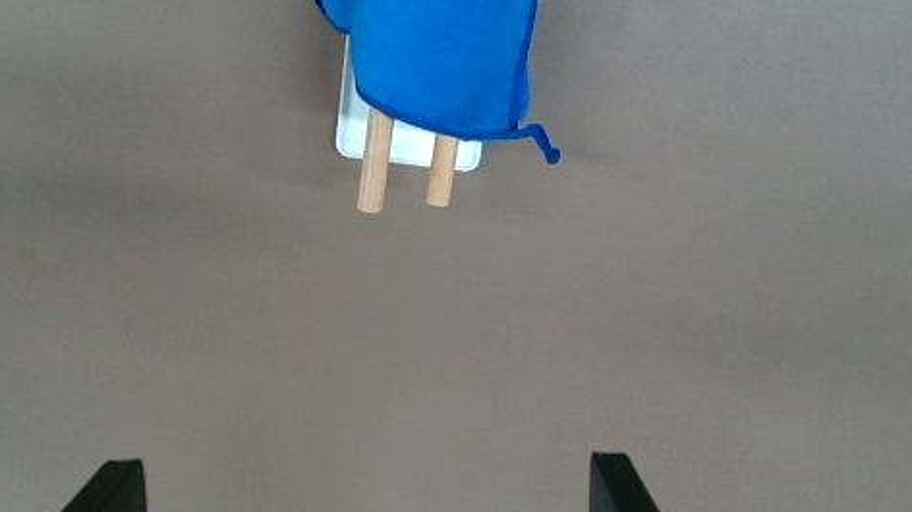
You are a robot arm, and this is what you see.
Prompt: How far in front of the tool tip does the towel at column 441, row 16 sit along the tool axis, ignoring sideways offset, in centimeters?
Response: approx. 24.3 cm

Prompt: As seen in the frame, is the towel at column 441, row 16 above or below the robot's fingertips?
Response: above

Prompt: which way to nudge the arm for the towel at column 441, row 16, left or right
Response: right

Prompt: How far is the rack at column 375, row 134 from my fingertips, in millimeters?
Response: approx. 270 mm

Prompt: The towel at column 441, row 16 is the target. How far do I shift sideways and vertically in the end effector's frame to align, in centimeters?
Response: right: 2.1 cm and up: 13.1 cm

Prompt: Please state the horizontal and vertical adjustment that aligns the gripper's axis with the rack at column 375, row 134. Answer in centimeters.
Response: left: 1.4 cm and up: 6.8 cm

